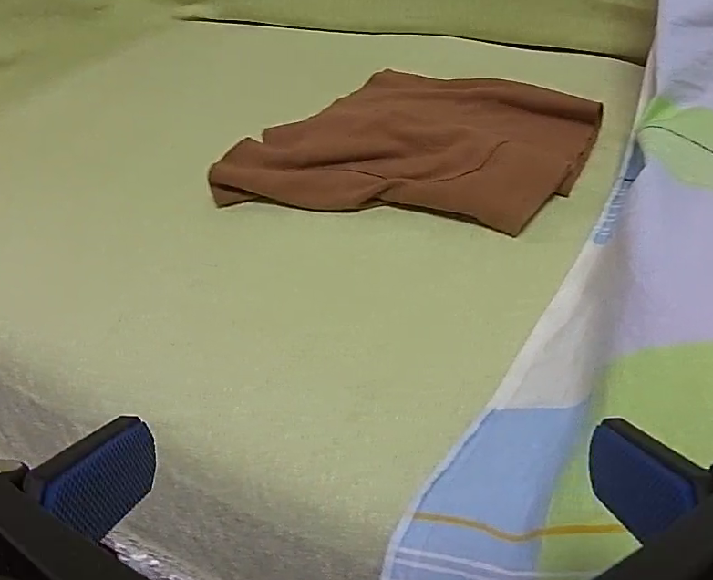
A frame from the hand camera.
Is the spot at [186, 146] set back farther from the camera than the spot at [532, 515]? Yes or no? yes
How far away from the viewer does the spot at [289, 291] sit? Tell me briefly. From the viewpoint of this photo, the spot at [289, 291] is 29.9 centimetres away.
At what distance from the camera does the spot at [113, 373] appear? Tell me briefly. The depth of the spot at [113, 373] is 26.4 centimetres.
